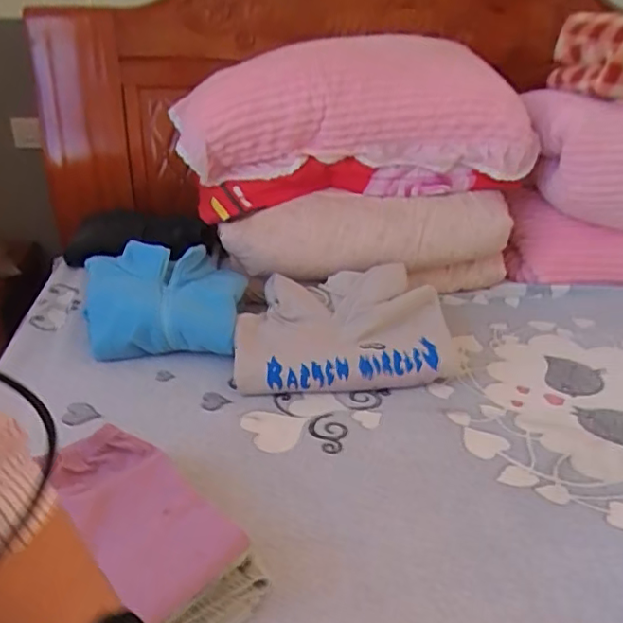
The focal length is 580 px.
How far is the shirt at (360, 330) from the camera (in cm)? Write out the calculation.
Opposite edges: (234, 339), (446, 321)
Actual span: about 36.4 cm
Span in the image = sqrt((446 - 234)^2 + (339 - 321)^2) = 213 px
Distance from the camera = focal length * actual span / span in the image = 580 * 36.4 / 213 = 99.1 cm
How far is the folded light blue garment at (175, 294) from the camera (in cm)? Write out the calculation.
Opposite edges: (84, 296), (242, 296)
Actual span: about 28.8 cm
Span in the image = 242 - 84 = 158 px
Distance from the camera = focal length * actual span / span in the image = 580 * 28.8 / 158 = 105.7 cm
